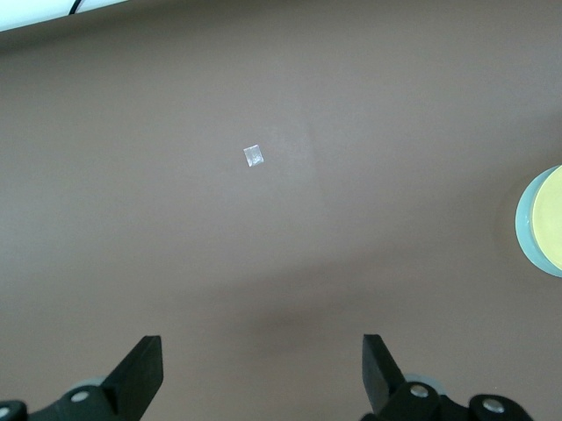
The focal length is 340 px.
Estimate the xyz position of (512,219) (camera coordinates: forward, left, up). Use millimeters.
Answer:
(530, -359, -8)

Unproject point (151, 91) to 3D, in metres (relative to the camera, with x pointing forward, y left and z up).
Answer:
(0.536, 0.209, 0.194)

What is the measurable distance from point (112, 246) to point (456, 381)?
592 mm

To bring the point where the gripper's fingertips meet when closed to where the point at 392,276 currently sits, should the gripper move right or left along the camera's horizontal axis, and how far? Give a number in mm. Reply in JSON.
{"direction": "right", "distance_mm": 181}

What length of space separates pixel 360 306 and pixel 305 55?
0.404 meters

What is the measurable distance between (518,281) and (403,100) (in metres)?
0.338

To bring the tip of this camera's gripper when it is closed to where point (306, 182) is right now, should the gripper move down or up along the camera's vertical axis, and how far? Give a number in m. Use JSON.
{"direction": "up", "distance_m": 0.112}

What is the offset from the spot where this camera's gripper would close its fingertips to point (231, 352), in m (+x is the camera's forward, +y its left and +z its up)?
(0.384, 0.074, -0.161)

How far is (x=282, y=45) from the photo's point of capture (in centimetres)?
52.8

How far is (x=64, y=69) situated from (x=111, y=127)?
0.389 feet

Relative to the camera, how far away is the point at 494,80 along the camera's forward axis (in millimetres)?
521

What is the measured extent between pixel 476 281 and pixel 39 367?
2.373ft

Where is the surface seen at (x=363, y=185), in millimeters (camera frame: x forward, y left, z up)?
(533, -125, 45)

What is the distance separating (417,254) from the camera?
0.535 m

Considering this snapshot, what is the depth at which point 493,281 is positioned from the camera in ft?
1.751

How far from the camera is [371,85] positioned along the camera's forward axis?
1.727 feet

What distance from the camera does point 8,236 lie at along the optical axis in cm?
55.0

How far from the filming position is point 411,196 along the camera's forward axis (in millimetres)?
532

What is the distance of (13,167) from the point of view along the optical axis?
546mm

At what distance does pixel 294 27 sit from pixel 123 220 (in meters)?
0.408

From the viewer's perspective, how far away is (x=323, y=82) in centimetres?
52.8

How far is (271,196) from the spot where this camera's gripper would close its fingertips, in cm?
38.3
